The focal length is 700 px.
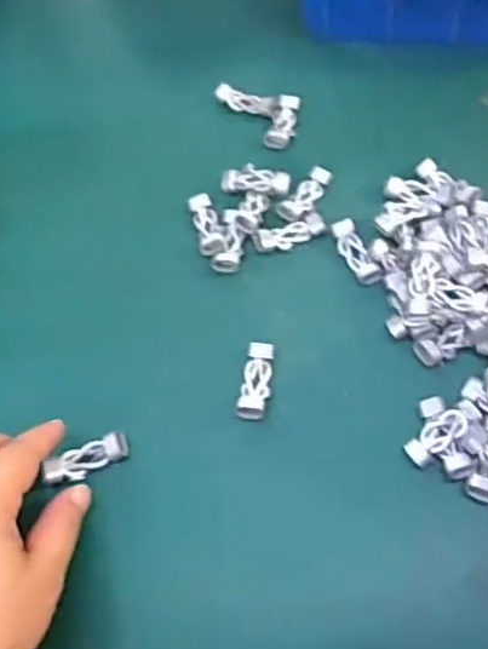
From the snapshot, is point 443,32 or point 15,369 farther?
point 443,32

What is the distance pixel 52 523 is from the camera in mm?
350

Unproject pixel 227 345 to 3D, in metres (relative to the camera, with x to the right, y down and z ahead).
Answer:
(-0.010, 0.012, 0.413)

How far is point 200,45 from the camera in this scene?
1.688 feet

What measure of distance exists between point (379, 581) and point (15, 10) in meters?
0.503

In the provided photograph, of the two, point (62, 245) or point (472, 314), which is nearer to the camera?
point (472, 314)

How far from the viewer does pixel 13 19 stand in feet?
1.822

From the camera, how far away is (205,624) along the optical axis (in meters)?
0.355

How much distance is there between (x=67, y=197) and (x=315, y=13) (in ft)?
0.721

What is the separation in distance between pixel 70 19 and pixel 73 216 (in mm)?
197

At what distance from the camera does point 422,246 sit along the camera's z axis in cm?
40.2

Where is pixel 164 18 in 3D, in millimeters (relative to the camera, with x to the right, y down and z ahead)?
(-62, -239, 535)

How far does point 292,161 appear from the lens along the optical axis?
464mm

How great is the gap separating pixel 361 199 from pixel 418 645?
26.0 centimetres

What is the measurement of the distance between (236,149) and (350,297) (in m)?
0.135

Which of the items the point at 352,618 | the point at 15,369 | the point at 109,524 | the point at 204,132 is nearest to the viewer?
the point at 352,618

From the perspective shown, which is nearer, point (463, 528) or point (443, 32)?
point (463, 528)

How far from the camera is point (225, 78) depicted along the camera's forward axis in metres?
0.499

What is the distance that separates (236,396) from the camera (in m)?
0.402

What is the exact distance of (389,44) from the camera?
49.7cm

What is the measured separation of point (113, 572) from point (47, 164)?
26.2cm

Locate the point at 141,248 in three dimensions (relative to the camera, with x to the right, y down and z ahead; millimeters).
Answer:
(-64, -48, 444)

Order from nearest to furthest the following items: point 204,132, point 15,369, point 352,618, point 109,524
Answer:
point 352,618 → point 109,524 → point 15,369 → point 204,132
